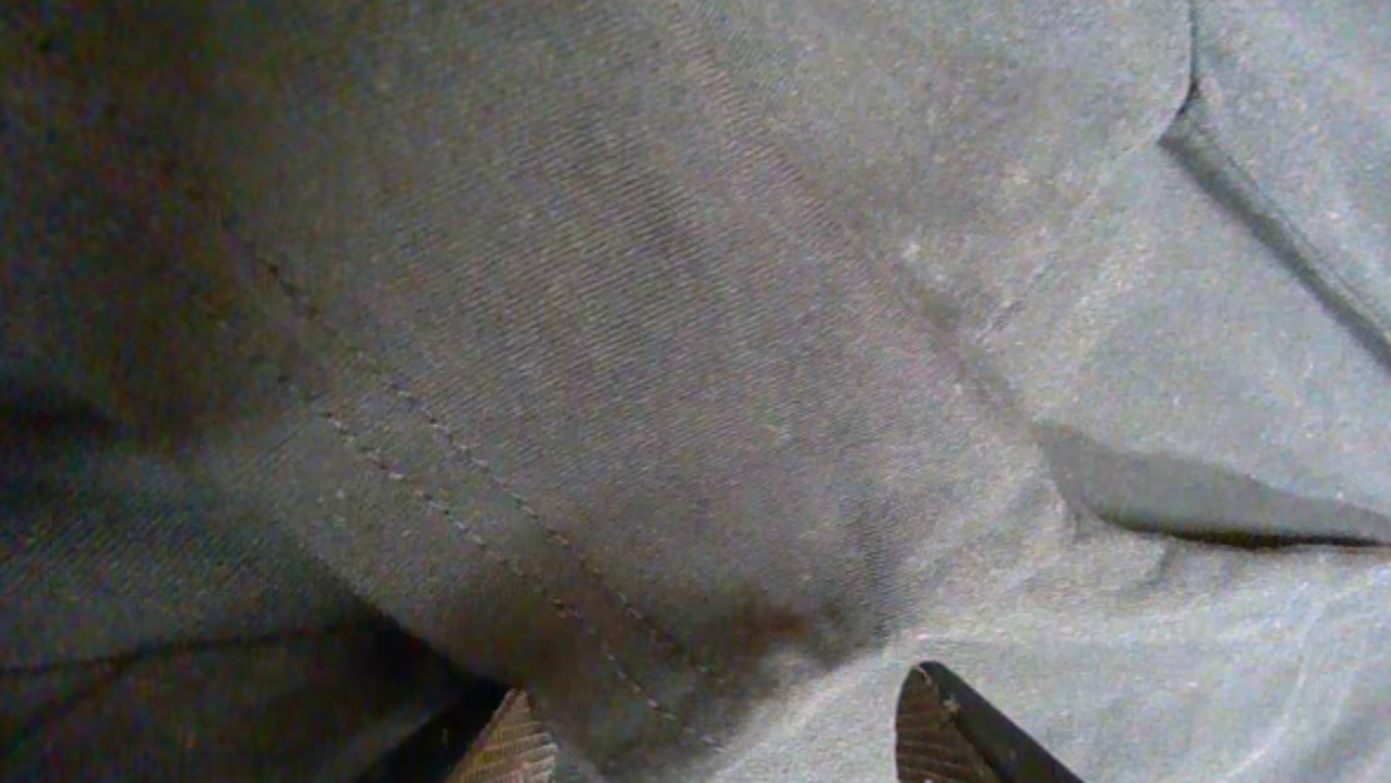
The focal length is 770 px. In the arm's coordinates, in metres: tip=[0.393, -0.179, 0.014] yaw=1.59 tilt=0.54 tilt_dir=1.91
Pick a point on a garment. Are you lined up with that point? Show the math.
Garment: at (727, 350)
Where the gripper would land: (678, 634)
Gap right in the image ≈ 0.009 m
Gap up in the image ≈ 0.039 m
Image right, in the arm's axes = (cos(yaw), sin(yaw)) = (cos(1.59), sin(1.59)) = (-0.019, 1.000)
Image up, in the arm's axes = (-sin(yaw), cos(yaw)) = (-1.000, -0.019)
Move = gap right × image right + gap up × image up = 0.009 × (-0.019, 1.000) + 0.039 × (-1.000, -0.019) = (-0.039, 0.008) m
Goal = tip + move = (0.393, -0.179) + (-0.039, 0.008) = (0.354, -0.171) m
Length of the move = √((-0.039)² + 0.008²) = 0.040 m
Lined up (within 0.02 m)? 0.040 ≥ 0.02, so no
